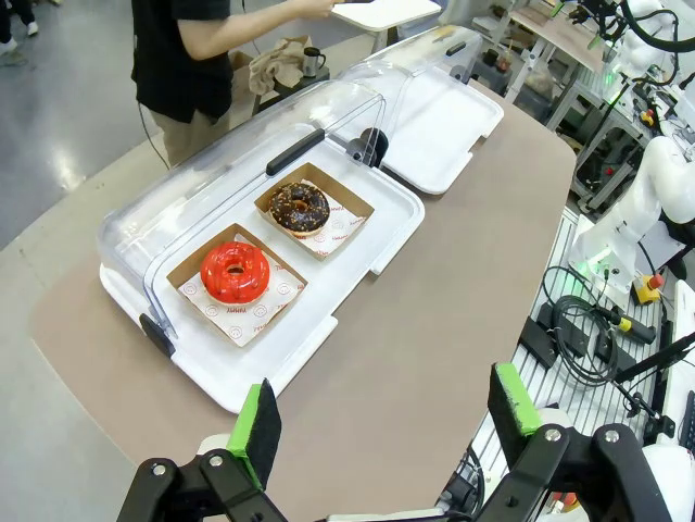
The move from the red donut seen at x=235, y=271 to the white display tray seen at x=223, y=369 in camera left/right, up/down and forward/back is 0.003 m left, 0.120 m down and 0.053 m back.
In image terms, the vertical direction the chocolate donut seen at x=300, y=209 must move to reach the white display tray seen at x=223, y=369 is down.
